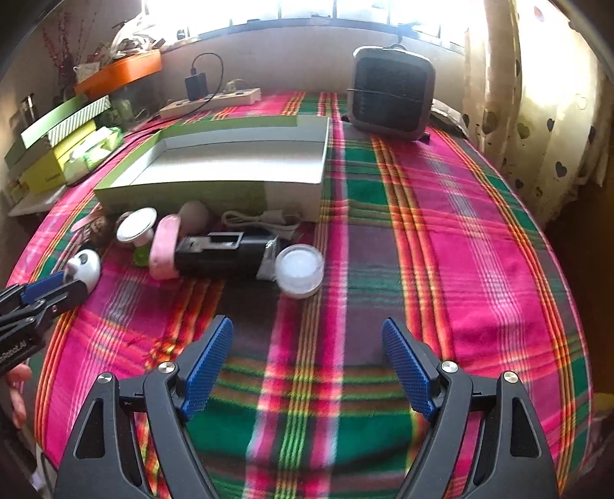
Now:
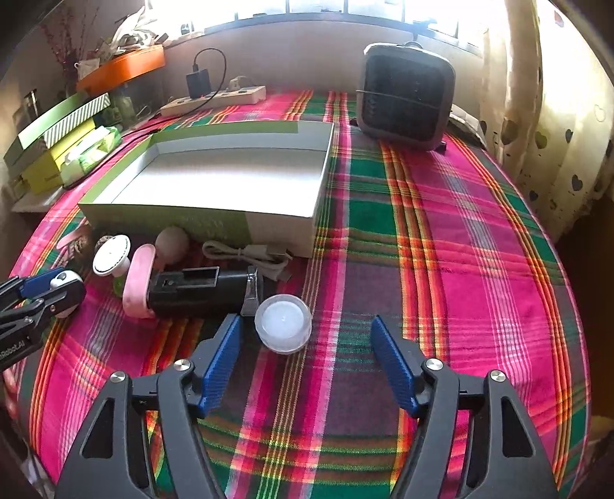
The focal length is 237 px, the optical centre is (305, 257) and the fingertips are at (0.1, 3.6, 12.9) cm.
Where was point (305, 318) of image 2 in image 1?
[318, 262]
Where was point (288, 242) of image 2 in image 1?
[300, 206]
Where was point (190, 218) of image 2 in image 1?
[210, 191]
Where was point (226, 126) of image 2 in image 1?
[230, 121]
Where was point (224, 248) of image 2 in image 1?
[243, 216]
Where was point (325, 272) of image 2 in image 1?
[331, 232]
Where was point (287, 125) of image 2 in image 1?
[287, 119]
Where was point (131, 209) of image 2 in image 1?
[152, 188]
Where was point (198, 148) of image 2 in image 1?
[203, 143]
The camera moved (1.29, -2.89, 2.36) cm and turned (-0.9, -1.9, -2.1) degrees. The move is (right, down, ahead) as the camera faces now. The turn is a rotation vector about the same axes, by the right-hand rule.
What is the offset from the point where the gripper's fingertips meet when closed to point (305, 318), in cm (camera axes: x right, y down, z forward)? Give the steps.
Same point in image 1: (318, 262)
Lens distortion: small
Corrected for the turn = (318, 262) rotated by (0.9, 1.9, 2.1) degrees = (326, 259)
Parallax in y = 259 - 318 = -59 px
Pixels from centre = 259 - 257 = 2 px
Depth = (focal length * move down - pixels from centre * move ahead) / parallax = (237 * (-2.89) - 2 * 2.36) / (-59) = (-684.93 - 4.72) / (-59) = -689.65 / (-59) = 11.7 cm
Right of the camera = (x - centre x) * depth / focal length = (305 - 305) * 11.7 / 237 = 0.0 cm
Down from the camera = (y - centre y) * depth / focal length = (318 - 257) * 11.7 / 237 = 3.0 cm
Offset = (right, down, depth) - fingertips = (0.0, 3.0, 11.7) - (0.1, 3.6, 12.9) = (-0.1, -0.6, -1.2) cm
Between the fingers? yes
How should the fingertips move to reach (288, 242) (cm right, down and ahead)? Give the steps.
Same point in image 1: (300, 206)
Lens distortion: small
Corrected for the turn = (300, 206) rotated by (0.9, 1.9, 2.1) degrees = (310, 202)
Parallax in y = 202 - 242 = -40 px
Pixels from centre = 202 - 257 = -55 px
Depth = (focal length * move down - pixels from centre * move ahead) / parallax = (237 * (-2.89) - (-55) * 2.36) / (-40) = (-684.93 - (-129.8)) / (-40) = -555.13 / (-40) = 13.9 cm
Right of the camera = (x - centre x) * depth / focal length = (288 - 305) * 13.9 / 237 = -1.0 cm
Down from the camera = (y - centre y) * depth / focal length = (242 - 257) * 13.9 / 237 = -0.9 cm
Offset = (right, down, depth) - fingertips = (-1.0, -0.9, 13.9) - (0.1, 3.6, 12.9) = (-1.1, -4.5, 1.0) cm
Between the fingers? no
